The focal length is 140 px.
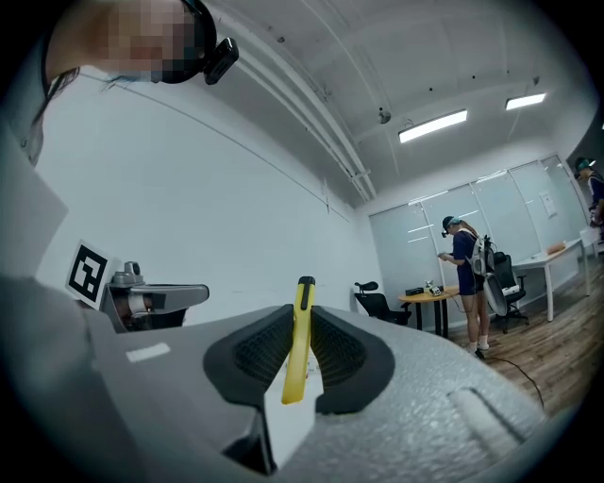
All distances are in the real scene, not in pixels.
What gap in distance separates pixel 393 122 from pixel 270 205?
2.635 m

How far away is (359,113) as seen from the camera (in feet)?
6.167

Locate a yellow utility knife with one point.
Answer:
[300,342]

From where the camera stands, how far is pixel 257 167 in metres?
1.080

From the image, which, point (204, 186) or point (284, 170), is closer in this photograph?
point (204, 186)

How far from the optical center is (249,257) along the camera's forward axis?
2.802 feet

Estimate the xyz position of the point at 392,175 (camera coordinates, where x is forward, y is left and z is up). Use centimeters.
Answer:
(261.6, -191.9, 135.3)

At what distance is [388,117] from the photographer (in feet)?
4.106

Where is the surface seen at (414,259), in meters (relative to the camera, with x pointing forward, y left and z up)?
(2.130, -1.986, -0.371)

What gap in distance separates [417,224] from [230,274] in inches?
115.67

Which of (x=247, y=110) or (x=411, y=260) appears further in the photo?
(x=411, y=260)

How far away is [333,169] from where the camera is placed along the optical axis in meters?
2.716

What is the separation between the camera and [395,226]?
8.066ft

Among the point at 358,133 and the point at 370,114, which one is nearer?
the point at 370,114

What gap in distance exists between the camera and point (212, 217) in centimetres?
72.2

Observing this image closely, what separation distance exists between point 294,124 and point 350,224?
1971 mm

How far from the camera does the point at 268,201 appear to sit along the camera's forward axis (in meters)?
1.096

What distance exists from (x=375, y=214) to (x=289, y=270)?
245.5 centimetres
